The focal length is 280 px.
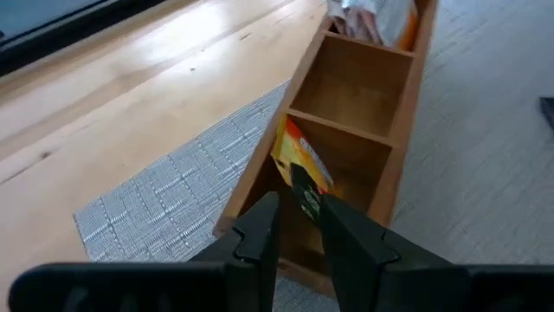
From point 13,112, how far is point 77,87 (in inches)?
2.12

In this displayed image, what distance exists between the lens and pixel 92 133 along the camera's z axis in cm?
22.8

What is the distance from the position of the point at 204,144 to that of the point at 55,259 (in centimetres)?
12.2

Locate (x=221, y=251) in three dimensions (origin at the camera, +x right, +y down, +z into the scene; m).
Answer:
(-0.013, 0.020, 0.062)

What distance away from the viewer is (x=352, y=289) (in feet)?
0.24

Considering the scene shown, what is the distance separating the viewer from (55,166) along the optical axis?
0.21m

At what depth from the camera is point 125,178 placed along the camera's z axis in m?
0.21

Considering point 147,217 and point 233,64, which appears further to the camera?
point 233,64

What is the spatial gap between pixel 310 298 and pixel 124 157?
169mm

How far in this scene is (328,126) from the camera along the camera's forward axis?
165mm

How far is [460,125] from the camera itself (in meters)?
0.22

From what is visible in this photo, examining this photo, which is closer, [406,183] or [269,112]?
[406,183]

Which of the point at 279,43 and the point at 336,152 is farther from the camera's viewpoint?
the point at 279,43

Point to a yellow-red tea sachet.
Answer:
[298, 165]

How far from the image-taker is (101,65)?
0.27 meters

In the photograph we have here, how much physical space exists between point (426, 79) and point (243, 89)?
0.525 ft

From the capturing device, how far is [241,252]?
0.06 metres

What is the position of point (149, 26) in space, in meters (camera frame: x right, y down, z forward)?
(-0.137, -0.139, 0.293)
